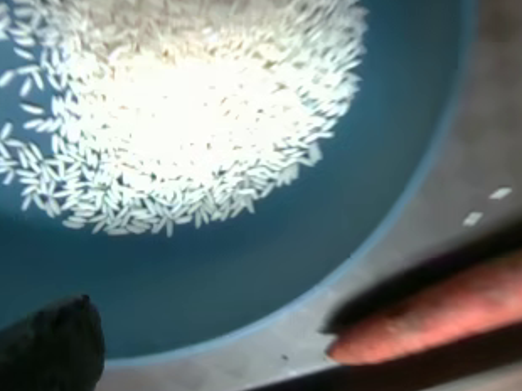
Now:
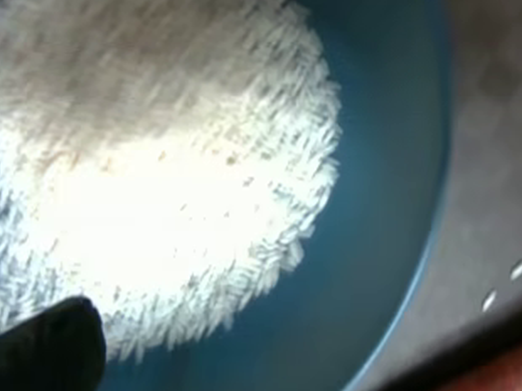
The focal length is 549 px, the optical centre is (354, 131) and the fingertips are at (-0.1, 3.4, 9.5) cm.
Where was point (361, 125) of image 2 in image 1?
[384, 45]
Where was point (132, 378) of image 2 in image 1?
[161, 248]
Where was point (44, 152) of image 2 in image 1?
[108, 40]
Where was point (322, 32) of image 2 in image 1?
out of view
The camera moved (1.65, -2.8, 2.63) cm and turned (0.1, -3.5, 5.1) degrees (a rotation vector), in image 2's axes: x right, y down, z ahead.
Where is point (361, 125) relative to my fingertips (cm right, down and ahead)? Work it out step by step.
Same point in image 1: (384, 45)
Lens distortion: small
With the camera's turn undone = (384, 45) rotated by (-0.1, 3.5, -5.1) degrees = (410, 42)
Disparity in y = 42 - 125 = -83 px
Pixels from centre = 42 - 131 = -89 px
Depth = (focal length · move down - pixels from centre · move ahead) / disparity = (549 · (-2.8) - (-89) · 2.63) / (-83) = (-1537.2 - (-234.07)) / (-83) = -1303.13 / (-83) = 15.7 cm
Right of the camera = (x - centre x) · depth / focal length = (361 - 354) · 15.7 / 549 = 0.2 cm
Down from the camera = (y - centre y) · depth / focal length = (125 - 131) · 15.7 / 549 = -0.2 cm
Offset = (right, down, depth) - fingertips = (0.2, -0.2, 15.7) - (-0.1, 3.4, 9.5) = (0.3, -3.6, 6.2) cm
Between the fingers? no
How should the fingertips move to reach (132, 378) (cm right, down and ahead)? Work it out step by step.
Same point in image 1: (161, 248)
Lens distortion: small
With the camera's turn undone = (161, 248) rotated by (-0.1, 3.5, -5.1) degrees = (209, 262)
Disparity in y = 262 - 378 = -116 px
Pixels from centre = 262 - 131 = 131 px
Depth = (focal length · move down - pixels from centre · move ahead) / disparity = (549 · (-2.8) - 131 · 2.63) / (-116) = (-1537.2 - 344.53) / (-116) = -1881.73 / (-116) = 16.2 cm
Right of the camera = (x - centre x) · depth / focal length = (132 - 354) · 16.2 / 549 = -6.6 cm
Down from the camera = (y - centre y) · depth / focal length = (378 - 131) · 16.2 / 549 = 7.3 cm
Offset = (right, down, depth) - fingertips = (-6.6, 7.3, 16.2) - (-0.1, 3.4, 9.5) = (-6.5, 3.9, 6.7) cm
Between the fingers? no
